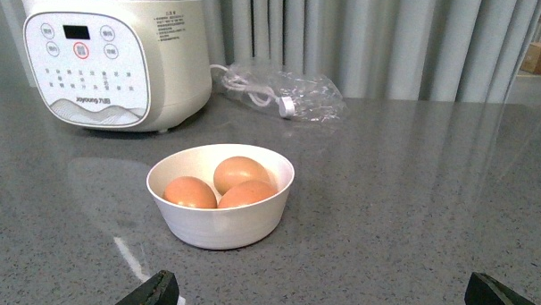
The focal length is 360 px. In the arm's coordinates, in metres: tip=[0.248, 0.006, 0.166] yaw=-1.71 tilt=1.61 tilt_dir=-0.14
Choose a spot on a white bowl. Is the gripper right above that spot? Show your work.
White bowl: at (228, 228)
Spot straight below the gripper: below the image
Error right in the image ≈ -0.050 m
Error up in the image ≈ 0.141 m
Image right, in the arm's axes = (cos(yaw), sin(yaw)) = (cos(-1.71), sin(-1.71)) = (-0.139, -0.990)
Image up, in the arm's axes = (-sin(yaw), cos(yaw)) = (0.990, -0.139)
Move = error right × image right + error up × image up = -0.050 × (-0.139, -0.990) + 0.141 × (0.990, -0.139) = (0.147, 0.030) m
Goal = tip + move = (0.248, 0.006) + (0.147, 0.030) = (0.395, 0.036) m
Length of the move = √(0.147² + 0.030²) = 0.150 m
Lined up (within 0.02 m)? 0.150 ≥ 0.02, so no
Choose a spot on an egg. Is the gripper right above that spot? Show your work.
Egg: at (191, 192)
Spot straight below the gripper: below the image
Error right in the image ≈ -0.082 m
Error up in the image ≈ 0.170 m
Image right, in the arm's axes = (cos(yaw), sin(yaw)) = (cos(-1.71), sin(-1.71)) = (-0.139, -0.990)
Image up, in the arm's axes = (-sin(yaw), cos(yaw)) = (0.990, -0.139)
Move = error right × image right + error up × image up = -0.082 × (-0.139, -0.990) + 0.170 × (0.990, -0.139) = (0.180, 0.058) m
Goal = tip + move = (0.248, 0.006) + (0.180, 0.058) = (0.428, 0.064) m
Length of the move = √(0.180² + 0.058²) = 0.189 m
Lined up (within 0.02 m)? 0.189 ≥ 0.02, so no
